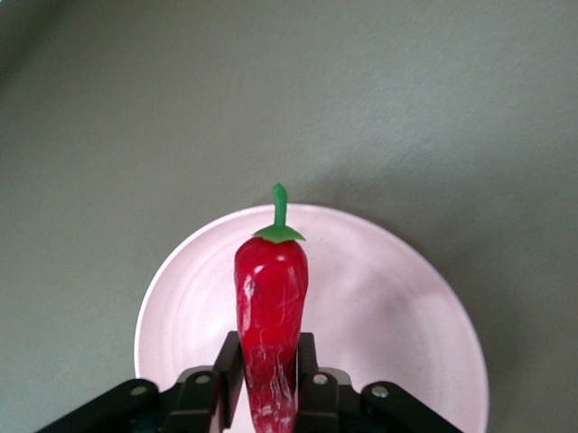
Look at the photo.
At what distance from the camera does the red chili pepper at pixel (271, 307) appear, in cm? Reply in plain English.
In camera coordinates, the red chili pepper at pixel (271, 307) has a depth of 13.2 centimeters.
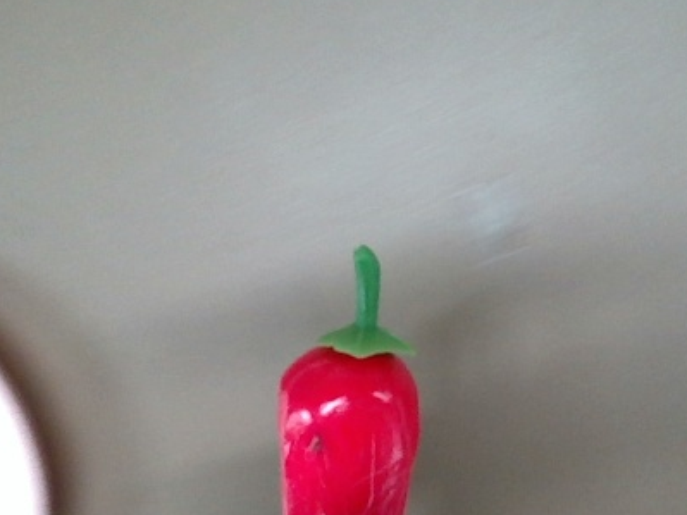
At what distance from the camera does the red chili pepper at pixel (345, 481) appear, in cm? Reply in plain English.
In camera coordinates, the red chili pepper at pixel (345, 481) has a depth of 12.8 centimeters.
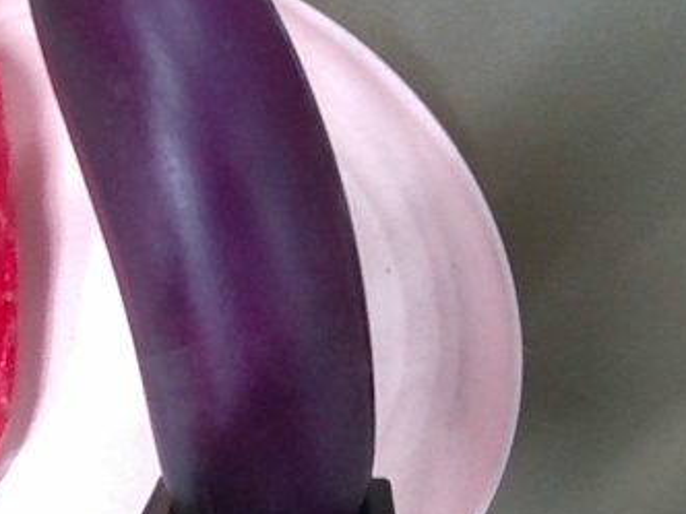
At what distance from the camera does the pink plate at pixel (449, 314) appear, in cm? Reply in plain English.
In camera coordinates, the pink plate at pixel (449, 314) has a depth of 19.5 centimeters.
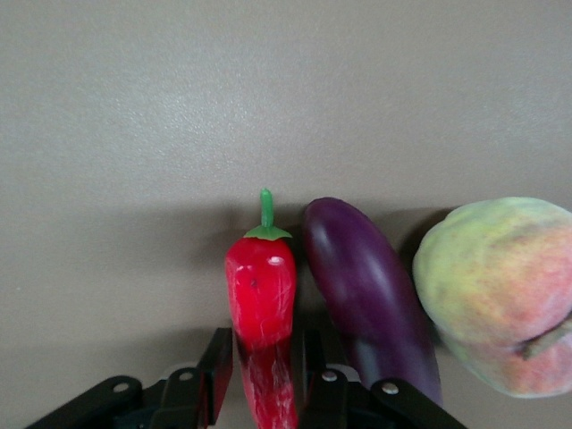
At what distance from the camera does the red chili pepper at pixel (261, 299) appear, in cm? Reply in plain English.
In camera coordinates, the red chili pepper at pixel (261, 299) has a depth of 14.1 centimeters.
